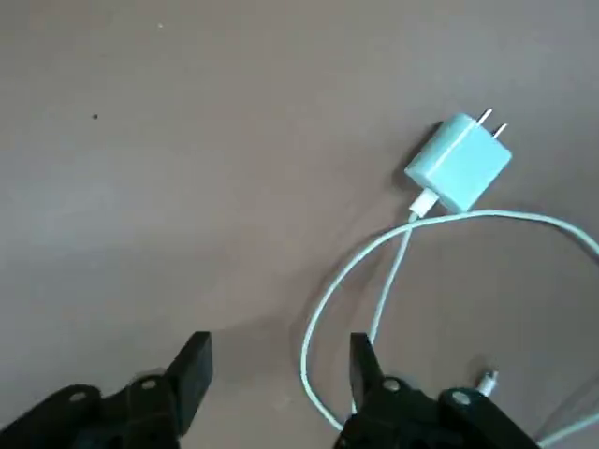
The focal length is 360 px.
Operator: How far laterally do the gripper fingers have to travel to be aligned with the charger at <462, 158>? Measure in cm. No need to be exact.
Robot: Around 10 cm to the right.
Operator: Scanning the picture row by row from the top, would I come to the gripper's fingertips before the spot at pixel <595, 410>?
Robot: Yes.
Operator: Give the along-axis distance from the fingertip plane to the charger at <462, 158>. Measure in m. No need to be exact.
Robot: The charger at <462, 158>: 0.06 m.
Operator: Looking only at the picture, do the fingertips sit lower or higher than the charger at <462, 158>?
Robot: In the picture, the fingertips appear lower than the charger at <462, 158>.
